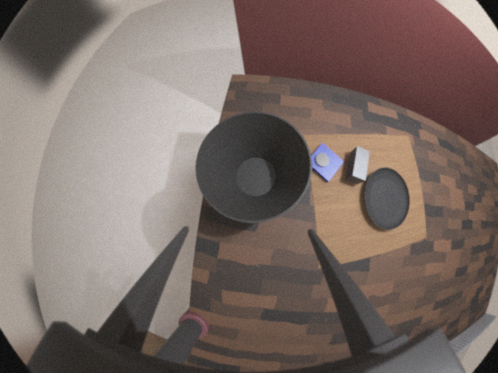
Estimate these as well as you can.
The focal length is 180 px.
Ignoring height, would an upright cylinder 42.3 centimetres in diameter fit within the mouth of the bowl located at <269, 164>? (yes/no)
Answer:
no
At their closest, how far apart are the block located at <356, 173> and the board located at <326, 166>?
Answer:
2.0 centimetres
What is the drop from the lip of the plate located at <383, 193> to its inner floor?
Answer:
1.8 centimetres
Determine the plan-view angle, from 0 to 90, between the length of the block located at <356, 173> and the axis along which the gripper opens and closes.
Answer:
72°
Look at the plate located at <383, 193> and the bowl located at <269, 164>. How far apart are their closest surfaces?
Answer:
21.3 centimetres
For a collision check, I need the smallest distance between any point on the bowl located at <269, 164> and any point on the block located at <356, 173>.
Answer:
15.3 centimetres
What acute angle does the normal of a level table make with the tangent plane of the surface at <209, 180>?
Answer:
27°
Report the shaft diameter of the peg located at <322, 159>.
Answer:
3.9 centimetres
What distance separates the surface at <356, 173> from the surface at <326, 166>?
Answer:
8.4 centimetres
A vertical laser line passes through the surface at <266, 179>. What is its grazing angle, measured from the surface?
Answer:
90°
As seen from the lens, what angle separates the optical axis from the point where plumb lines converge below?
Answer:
12°
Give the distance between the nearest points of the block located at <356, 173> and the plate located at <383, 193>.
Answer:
1.8 centimetres
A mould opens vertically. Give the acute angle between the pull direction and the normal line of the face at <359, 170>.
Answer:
0°
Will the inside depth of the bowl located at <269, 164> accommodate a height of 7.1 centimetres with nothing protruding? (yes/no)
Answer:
yes
